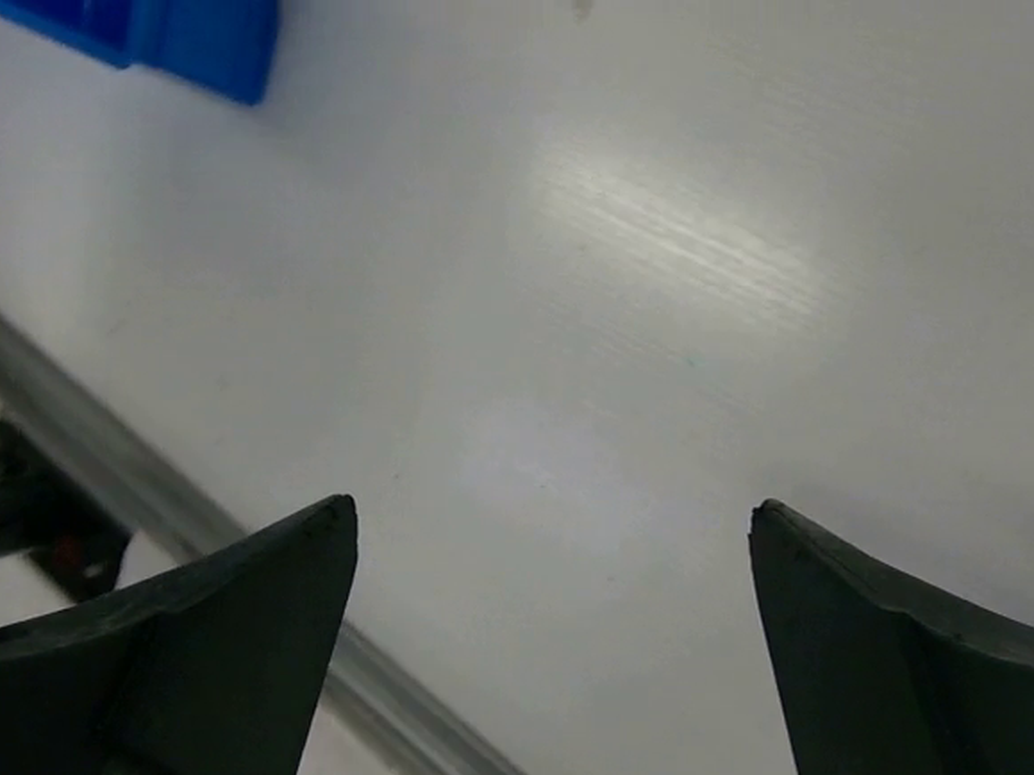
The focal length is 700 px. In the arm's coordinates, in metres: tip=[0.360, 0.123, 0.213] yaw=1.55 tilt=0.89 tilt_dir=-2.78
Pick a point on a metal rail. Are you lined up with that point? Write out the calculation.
Metal rail: pixel (402, 715)
Where the gripper would land, going straight down: (744, 439)
Error right in the image ~ -0.216 m
Error up in the image ~ -0.187 m
Image right, in the arm's axes = (cos(yaw), sin(yaw)) = (cos(1.55), sin(1.55)) = (0.021, 1.000)
Image up, in the arm's axes = (-sin(yaw), cos(yaw)) = (-1.000, 0.021)
Move = error right * image right + error up * image up = -0.216 * (0.021, 1.000) + (-0.187) * (-1.000, 0.021) = (0.182, -0.220) m
Goal = tip + move = (0.360, 0.123) + (0.182, -0.220) = (0.542, -0.097) m
Length of the move = sqrt(0.182**2 + (-0.220)**2) = 0.286 m
Lined up (within 0.02 m)? 0.286 >= 0.02, so no
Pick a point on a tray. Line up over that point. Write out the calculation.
Tray: pixel (188, 36)
Where the gripper would land, going straight down: (744, 439)
Error right in the image ~ -0.295 m
Error up in the image ~ 0.216 m
Image right, in the arm's axes = (cos(yaw), sin(yaw)) = (cos(1.55), sin(1.55)) = (0.021, 1.000)
Image up, in the arm's axes = (-sin(yaw), cos(yaw)) = (-1.000, 0.021)
Move = error right * image right + error up * image up = -0.295 * (0.021, 1.000) + 0.216 * (-1.000, 0.021) = (-0.222, -0.290) m
Goal = tip + move = (0.360, 0.123) + (-0.222, -0.290) = (0.138, -0.167) m
Length of the move = sqrt((-0.222)**2 + (-0.290)**2) = 0.365 m
Lined up already (within 0.02 m)? 0.365 >= 0.02, so no
